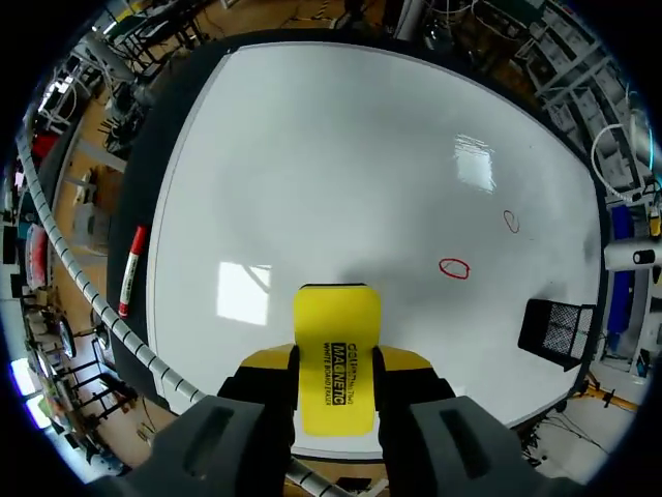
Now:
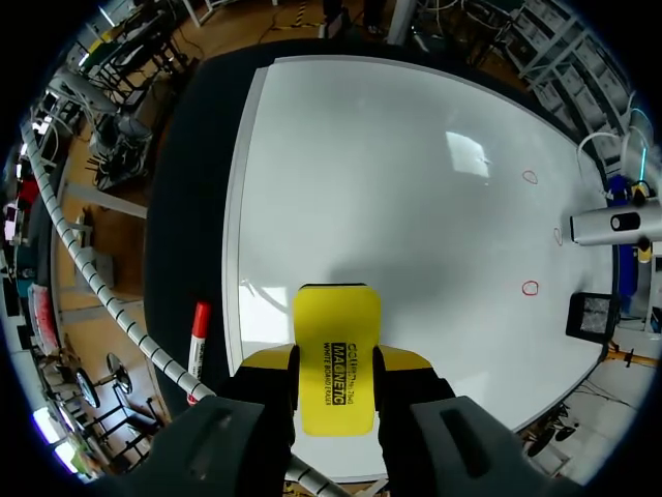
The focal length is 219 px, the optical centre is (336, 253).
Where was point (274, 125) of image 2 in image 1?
[218, 99]
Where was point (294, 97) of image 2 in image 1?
[240, 77]
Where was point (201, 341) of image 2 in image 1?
[134, 257]
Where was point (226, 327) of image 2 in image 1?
[150, 246]
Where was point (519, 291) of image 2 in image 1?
[434, 266]
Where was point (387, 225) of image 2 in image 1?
[273, 171]
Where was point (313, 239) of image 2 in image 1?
[215, 180]
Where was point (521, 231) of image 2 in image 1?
[445, 199]
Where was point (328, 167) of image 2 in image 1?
[242, 127]
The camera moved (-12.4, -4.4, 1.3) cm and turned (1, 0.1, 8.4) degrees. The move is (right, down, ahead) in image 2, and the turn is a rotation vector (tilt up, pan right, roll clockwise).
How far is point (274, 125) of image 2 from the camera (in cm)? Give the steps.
In image 1: (218, 99)
Lens distortion: too large to triangulate
Depth ≈ 19.9 cm
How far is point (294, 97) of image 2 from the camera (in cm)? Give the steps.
In image 1: (240, 77)
Lens distortion: too large to triangulate
Depth ≈ 20.2 cm
